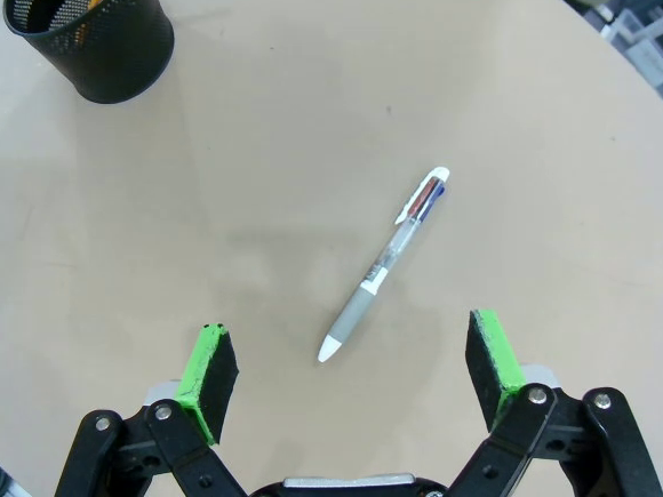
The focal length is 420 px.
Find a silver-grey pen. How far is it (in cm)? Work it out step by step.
Location: (386, 265)
Endpoints: (319, 360), (444, 167)
Size in the image = √((444 − 319)² + (360 − 167)²) = 230 px
Physical size ≈ 14.1 cm
Distance from the camera = focal length × physical size / size in the image = 420 × 14.1 / 230 = 25.7 cm
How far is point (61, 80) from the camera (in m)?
0.233
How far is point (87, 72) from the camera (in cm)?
19.2
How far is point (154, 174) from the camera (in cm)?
23.7
